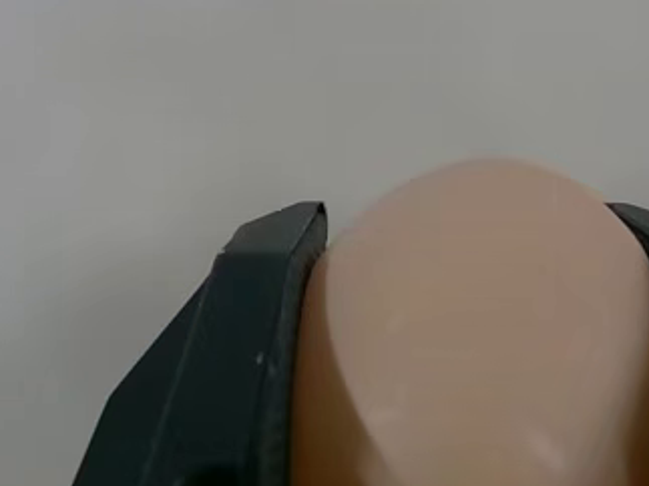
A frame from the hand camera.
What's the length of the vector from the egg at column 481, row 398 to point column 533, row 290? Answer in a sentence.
The egg at column 481, row 398 and point column 533, row 290 sit about 0.012 metres from each other.
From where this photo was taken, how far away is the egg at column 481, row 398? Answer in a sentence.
Seen from the camera, the egg at column 481, row 398 lies at a depth of 0.066 metres.
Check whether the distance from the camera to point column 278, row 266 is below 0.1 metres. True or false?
true
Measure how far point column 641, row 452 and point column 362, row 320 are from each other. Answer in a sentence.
Point column 641, row 452 and point column 362, row 320 sit about 0.027 metres from each other.
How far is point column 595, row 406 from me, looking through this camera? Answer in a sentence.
The picture puts point column 595, row 406 at a depth of 0.066 metres.
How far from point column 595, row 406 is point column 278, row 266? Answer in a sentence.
In the real scene, point column 278, row 266 and point column 595, row 406 are separated by 0.030 metres, point to point.
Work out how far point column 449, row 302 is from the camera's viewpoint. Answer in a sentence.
The range from the camera to point column 449, row 302 is 0.071 metres.
